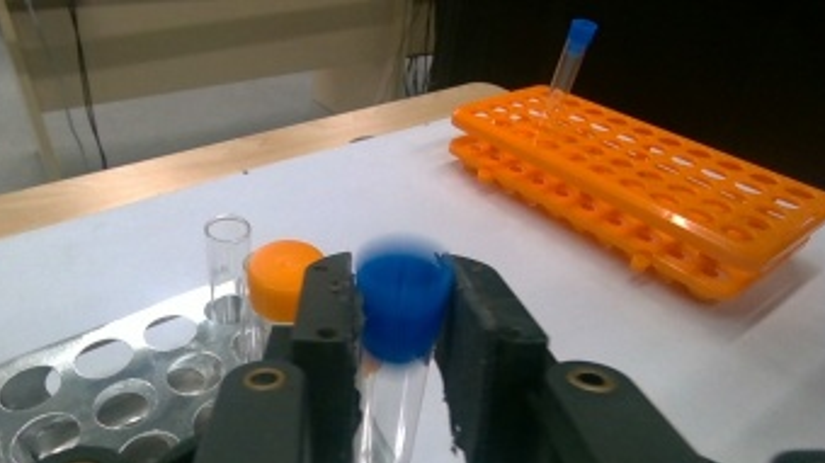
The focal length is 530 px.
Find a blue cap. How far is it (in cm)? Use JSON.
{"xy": [389, 296], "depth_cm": 9.8}
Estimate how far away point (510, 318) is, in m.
0.084
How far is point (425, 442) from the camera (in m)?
0.244
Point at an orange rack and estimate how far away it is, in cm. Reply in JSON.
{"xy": [704, 216], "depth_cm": 31.8}
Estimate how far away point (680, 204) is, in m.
0.325
